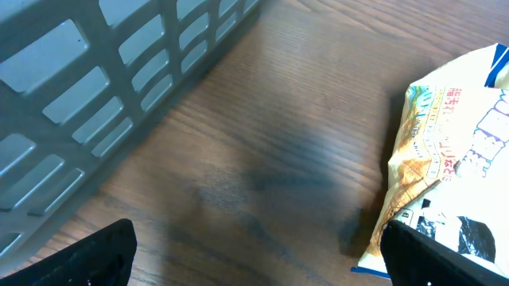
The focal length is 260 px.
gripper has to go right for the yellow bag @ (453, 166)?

Yes.

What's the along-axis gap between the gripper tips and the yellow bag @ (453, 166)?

65 millimeters or so.

